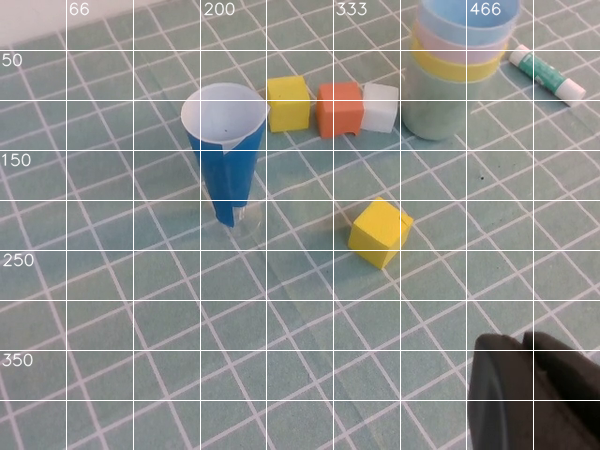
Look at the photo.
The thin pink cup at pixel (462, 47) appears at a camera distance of 0.438m.
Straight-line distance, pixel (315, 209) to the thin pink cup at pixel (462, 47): 0.174m.
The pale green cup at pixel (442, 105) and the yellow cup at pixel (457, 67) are 0.045m apart.
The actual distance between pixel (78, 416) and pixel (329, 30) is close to 0.453m.
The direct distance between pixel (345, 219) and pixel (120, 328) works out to 0.202m.
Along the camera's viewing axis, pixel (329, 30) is 0.623m out.
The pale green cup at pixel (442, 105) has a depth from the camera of 0.494m.
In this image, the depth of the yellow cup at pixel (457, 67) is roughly 0.454m.
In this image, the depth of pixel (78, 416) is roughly 0.394m.
